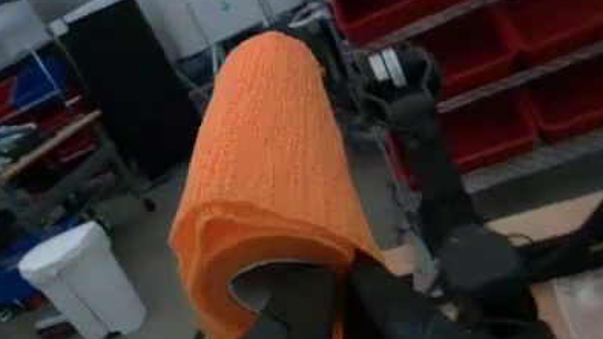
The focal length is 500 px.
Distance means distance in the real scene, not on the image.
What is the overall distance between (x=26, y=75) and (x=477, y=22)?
14.250 feet

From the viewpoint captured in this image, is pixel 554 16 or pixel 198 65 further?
pixel 198 65

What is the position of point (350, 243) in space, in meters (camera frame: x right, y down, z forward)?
(0.009, 0.014, 0.096)

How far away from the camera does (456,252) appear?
421 mm

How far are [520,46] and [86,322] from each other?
2505 mm

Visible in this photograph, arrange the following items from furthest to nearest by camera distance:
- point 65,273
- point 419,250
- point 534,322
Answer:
point 65,273 → point 419,250 → point 534,322

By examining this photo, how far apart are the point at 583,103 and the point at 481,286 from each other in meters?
1.819

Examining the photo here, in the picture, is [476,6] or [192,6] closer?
[476,6]

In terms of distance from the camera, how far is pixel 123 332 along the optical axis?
2.719 m

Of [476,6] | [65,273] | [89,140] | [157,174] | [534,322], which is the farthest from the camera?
[157,174]

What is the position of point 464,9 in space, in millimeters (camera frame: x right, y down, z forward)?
(579, -569, 1799)

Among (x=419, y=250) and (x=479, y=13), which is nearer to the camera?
(x=419, y=250)

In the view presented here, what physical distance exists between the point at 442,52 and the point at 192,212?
1.983 meters

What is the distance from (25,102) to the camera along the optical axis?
461.4 centimetres

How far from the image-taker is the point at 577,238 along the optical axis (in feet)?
2.302

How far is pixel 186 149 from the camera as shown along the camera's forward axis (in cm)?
492.7

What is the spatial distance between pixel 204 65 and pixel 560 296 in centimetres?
462.8

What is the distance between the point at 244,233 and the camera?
0.308ft

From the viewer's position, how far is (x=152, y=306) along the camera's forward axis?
2858 millimetres

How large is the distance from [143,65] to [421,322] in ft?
16.186

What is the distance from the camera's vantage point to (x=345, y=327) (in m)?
0.090

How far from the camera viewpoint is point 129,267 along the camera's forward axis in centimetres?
344.5

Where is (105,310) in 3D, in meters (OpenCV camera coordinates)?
(-1.074, 0.771, 2.655)
